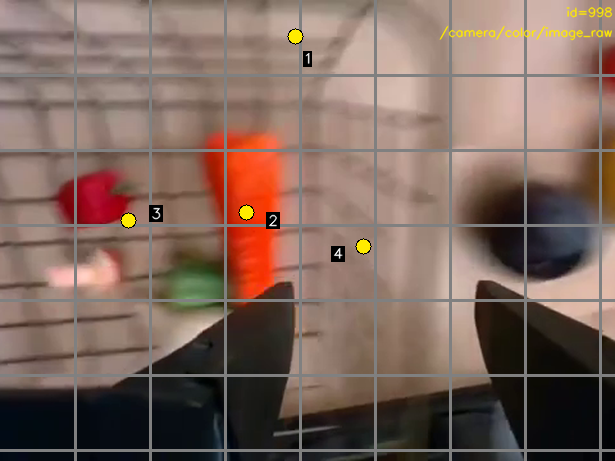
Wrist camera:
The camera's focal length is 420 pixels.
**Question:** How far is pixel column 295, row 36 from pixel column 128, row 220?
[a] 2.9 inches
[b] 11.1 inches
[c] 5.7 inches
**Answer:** [c] 5.7 inches

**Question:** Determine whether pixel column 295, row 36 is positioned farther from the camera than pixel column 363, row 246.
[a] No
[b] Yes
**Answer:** [a] No

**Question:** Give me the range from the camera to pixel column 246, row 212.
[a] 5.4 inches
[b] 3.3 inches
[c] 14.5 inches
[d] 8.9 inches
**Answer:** [d] 8.9 inches

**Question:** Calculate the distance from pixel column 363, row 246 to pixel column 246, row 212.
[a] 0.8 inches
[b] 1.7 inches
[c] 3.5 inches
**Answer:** [c] 3.5 inches

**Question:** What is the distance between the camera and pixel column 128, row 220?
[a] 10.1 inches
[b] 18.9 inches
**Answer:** [a] 10.1 inches

